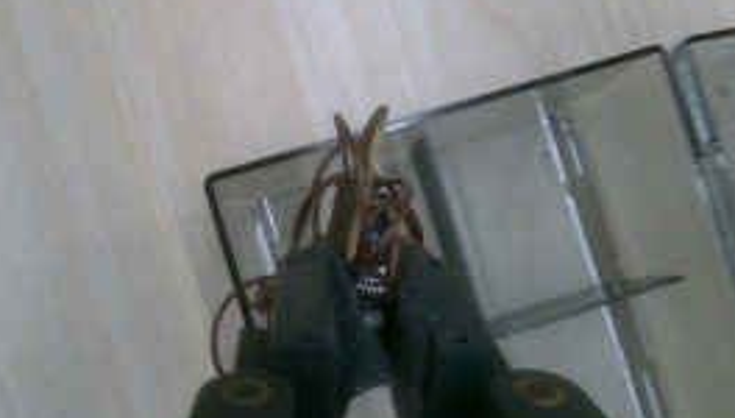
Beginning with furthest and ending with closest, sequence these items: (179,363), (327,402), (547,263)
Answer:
1. (547,263)
2. (179,363)
3. (327,402)

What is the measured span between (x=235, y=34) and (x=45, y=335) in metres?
0.112

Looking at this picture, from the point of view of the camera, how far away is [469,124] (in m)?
0.194

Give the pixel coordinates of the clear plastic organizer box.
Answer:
(602,199)

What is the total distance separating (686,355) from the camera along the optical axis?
202 millimetres

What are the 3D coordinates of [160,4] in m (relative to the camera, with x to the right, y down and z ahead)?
(-0.067, -0.066, 0.193)

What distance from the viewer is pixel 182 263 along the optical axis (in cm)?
18.4

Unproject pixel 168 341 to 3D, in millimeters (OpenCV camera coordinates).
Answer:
(-62, 41, 181)

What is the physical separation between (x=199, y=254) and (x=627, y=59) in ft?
0.429

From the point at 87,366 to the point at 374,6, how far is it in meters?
0.146

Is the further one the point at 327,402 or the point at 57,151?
the point at 57,151

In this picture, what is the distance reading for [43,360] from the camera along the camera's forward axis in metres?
0.174

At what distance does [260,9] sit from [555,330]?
0.457ft

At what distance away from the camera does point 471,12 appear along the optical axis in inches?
8.17

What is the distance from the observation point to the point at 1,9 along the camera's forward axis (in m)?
0.185

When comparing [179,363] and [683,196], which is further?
[683,196]

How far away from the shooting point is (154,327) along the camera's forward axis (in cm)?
18.0

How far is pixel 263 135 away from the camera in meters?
0.193
